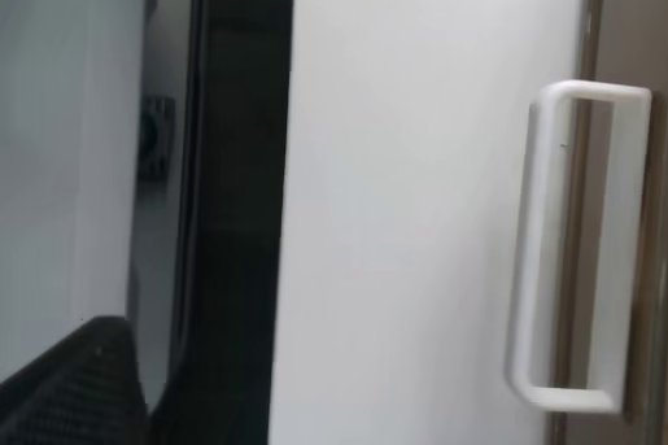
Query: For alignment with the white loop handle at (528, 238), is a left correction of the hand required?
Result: no
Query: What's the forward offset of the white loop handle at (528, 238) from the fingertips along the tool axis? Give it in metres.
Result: Still 0.105 metres.
